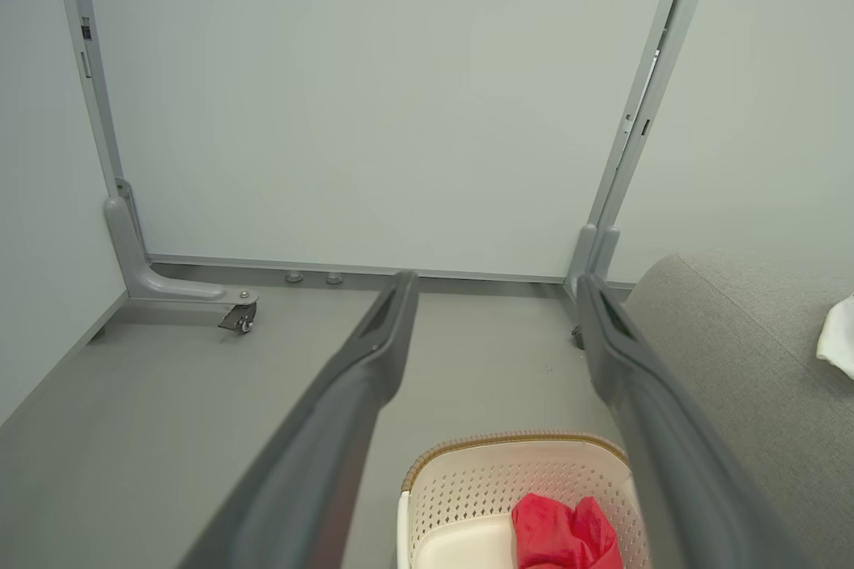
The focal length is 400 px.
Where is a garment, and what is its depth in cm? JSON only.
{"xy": [566, 539], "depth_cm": 44.7}
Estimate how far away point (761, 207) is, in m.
1.030
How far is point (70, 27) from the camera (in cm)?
48.8
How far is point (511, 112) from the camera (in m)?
0.797
